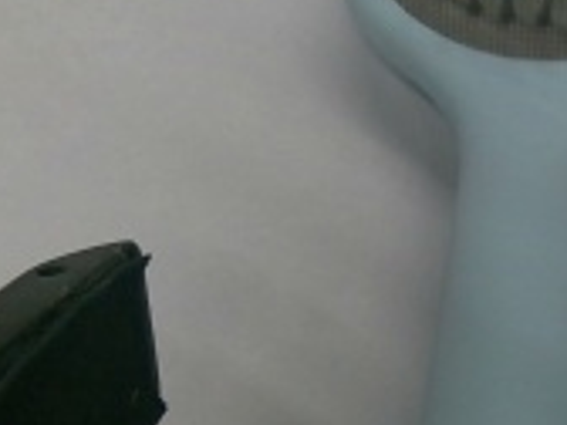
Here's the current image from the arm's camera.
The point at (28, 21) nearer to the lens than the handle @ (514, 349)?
No.
